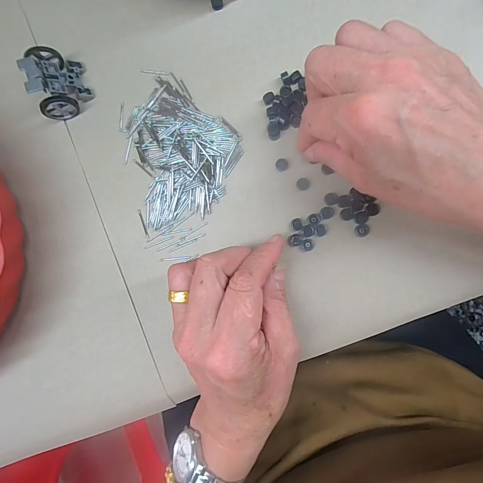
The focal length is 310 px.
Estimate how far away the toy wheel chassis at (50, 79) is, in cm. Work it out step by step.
Opposite edges: (42, 45), (68, 120)
Physical size ≈ 6.3 cm
Size in the image = √((68 − 42)² + (120 − 45)²) = 79 px
Distance = focal length × physical size ÷ size in the image = 310 × 6.3 ÷ 79 = 24.7 cm
